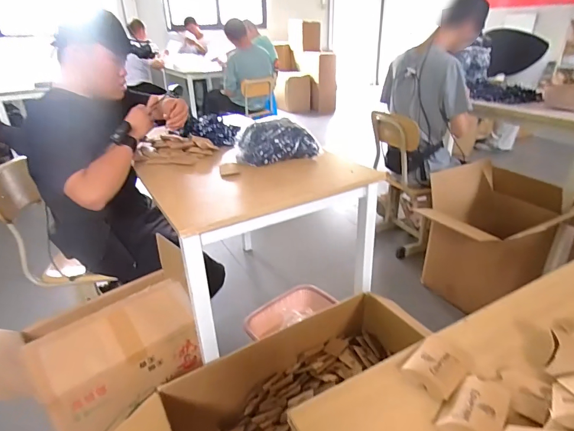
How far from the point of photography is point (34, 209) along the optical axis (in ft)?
4.177

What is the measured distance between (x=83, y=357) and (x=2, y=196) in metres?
0.624

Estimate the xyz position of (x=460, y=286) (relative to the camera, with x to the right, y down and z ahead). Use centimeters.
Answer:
(72.3, 29.6, 156.0)

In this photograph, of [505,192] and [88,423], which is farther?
[505,192]

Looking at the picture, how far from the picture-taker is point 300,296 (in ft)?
5.247

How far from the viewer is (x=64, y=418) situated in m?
0.858

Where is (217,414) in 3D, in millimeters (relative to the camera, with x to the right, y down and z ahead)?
(-194, 556, 1033)

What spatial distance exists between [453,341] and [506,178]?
4.702ft

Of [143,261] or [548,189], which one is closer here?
[143,261]

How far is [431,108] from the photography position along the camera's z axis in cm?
167.0

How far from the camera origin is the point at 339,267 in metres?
2.183

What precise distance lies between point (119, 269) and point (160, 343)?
38.2cm

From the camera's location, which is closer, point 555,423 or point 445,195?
point 555,423

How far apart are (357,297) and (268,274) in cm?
88.4

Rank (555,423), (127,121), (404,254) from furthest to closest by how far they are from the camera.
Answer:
(404,254)
(127,121)
(555,423)

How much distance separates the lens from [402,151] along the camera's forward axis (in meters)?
1.748

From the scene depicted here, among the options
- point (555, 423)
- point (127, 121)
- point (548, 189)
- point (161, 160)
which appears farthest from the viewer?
point (548, 189)

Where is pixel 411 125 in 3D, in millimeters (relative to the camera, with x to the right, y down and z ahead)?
(553, -402, 1661)

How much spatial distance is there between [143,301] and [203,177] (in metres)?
0.471

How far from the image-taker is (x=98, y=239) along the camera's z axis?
126.2 cm

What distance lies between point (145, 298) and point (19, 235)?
573 mm

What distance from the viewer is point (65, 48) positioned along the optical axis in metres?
1.013

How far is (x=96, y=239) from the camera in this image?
1.263 m
